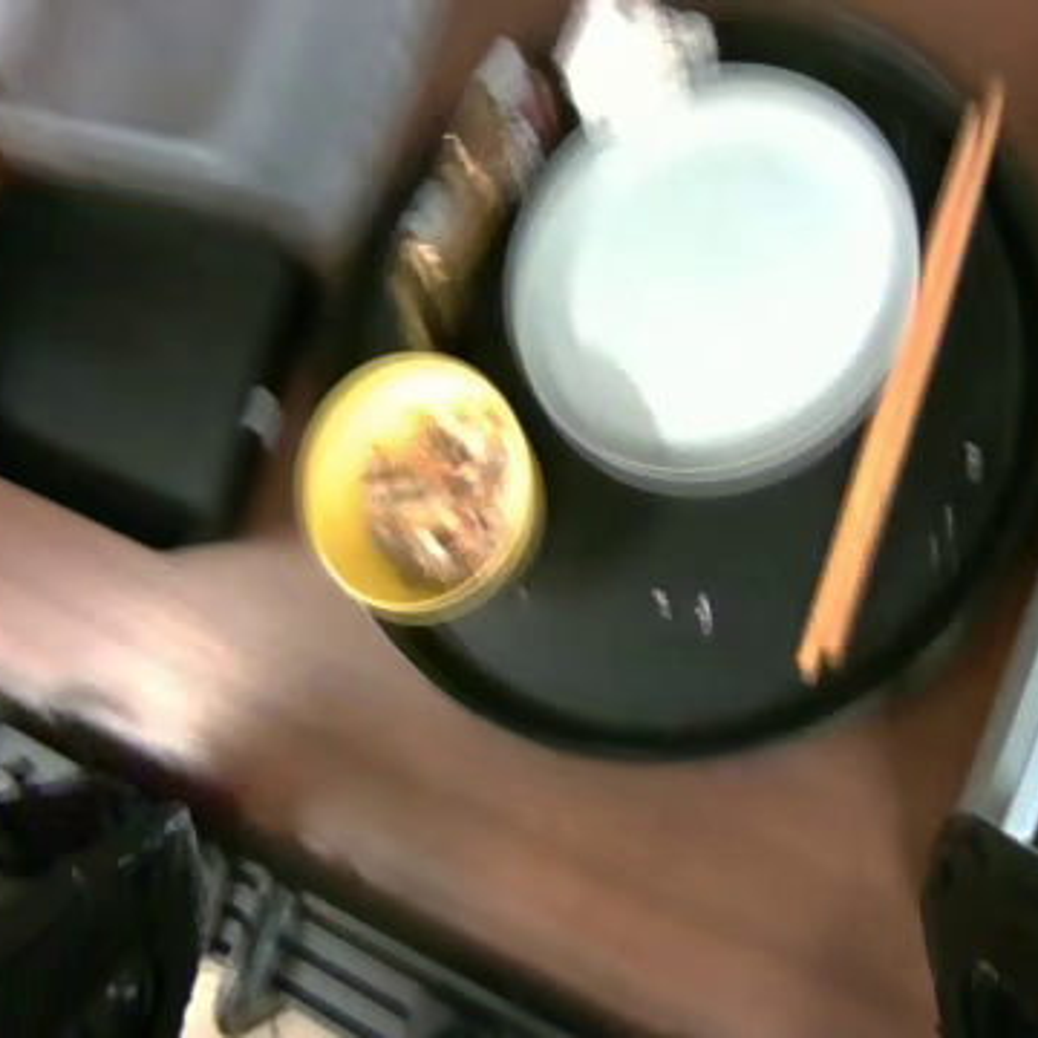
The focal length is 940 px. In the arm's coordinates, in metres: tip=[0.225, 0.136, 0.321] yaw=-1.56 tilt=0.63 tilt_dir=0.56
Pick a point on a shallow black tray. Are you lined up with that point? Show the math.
Shallow black tray: at (624, 658)
Spot straight below the gripper: (826, 667)
Gap right in the image ≈ -0.092 m
Gap up in the image ≈ 0.001 m
Image right, in the arm's axes = (cos(yaw), sin(yaw)) = (cos(-1.56), sin(-1.56)) = (0.011, -1.000)
Image up, in the arm's axes = (-sin(yaw), cos(yaw)) = (1.000, 0.011)
Move = gap right × image right + gap up × image up = -0.092 × (0.011, -1.000) + 0.001 × (1.000, 0.011) = (0.000, 0.092) m
New position = tip + move = (0.225, 0.136) + (0.000, 0.092) = (0.225, 0.228) m
Length of the move = √(0.000² + 0.092²) = 0.092 m
Lined up (within 0.02 m)? 0.092 ≥ 0.02, so no
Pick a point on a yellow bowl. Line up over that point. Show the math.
Yellow bowl: at (405, 384)
Spot straight below the gripper: (826, 667)
Gap right in the image ≈ -0.194 m
Gap up in the image ≈ 0.133 m
Image right, in the arm's axes = (cos(yaw), sin(yaw)) = (cos(-1.56), sin(-1.56)) = (0.011, -1.000)
Image up, in the arm's axes = (-sin(yaw), cos(yaw)) = (1.000, 0.011)
Move = gap right × image right + gap up × image up = -0.194 × (0.011, -1.000) + 0.133 × (1.000, 0.011) = (0.131, 0.195) m
New position = tip + move = (0.225, 0.136) + (0.131, 0.195) = (0.356, 0.331) m
Length of the move = √(0.131² + 0.195²) = 0.235 m
Lined up before moving (within 0.02 m)? 0.235 ≥ 0.02, so no
